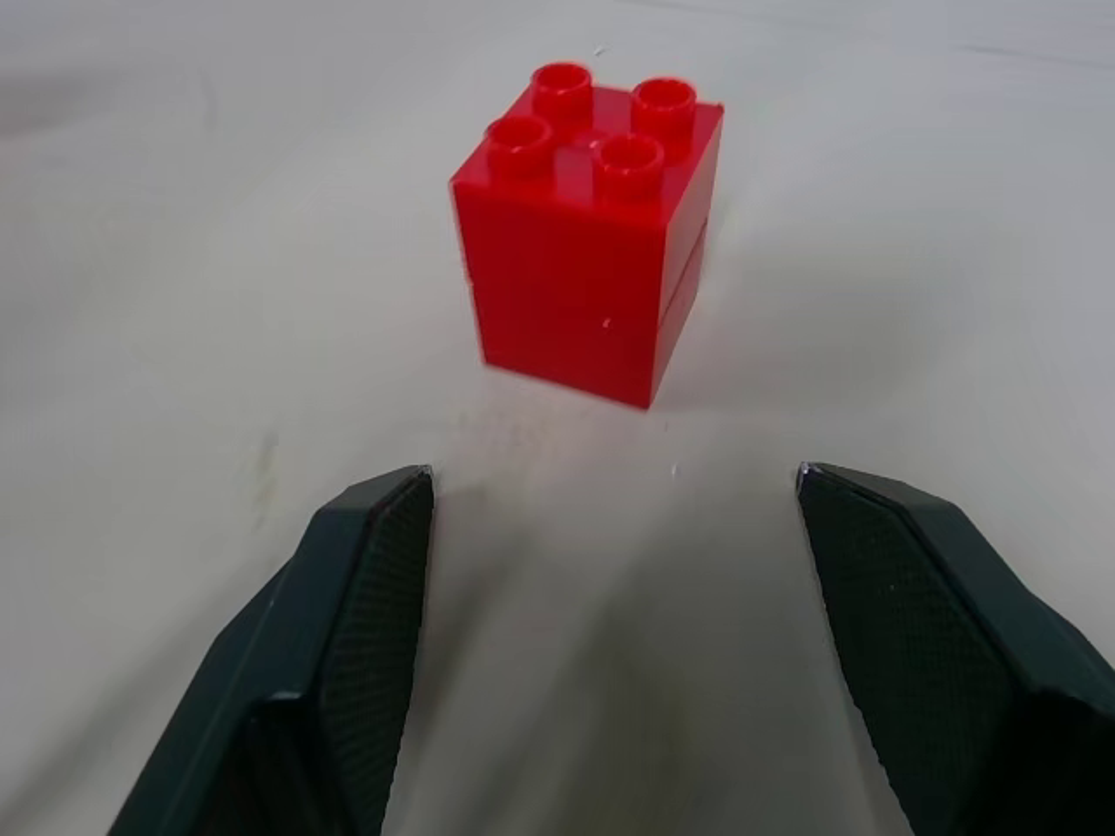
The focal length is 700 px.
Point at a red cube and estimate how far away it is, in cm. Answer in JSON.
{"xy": [591, 253], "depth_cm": 9.5}
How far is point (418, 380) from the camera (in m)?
0.121
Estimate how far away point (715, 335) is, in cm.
12.3
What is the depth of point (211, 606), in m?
0.097
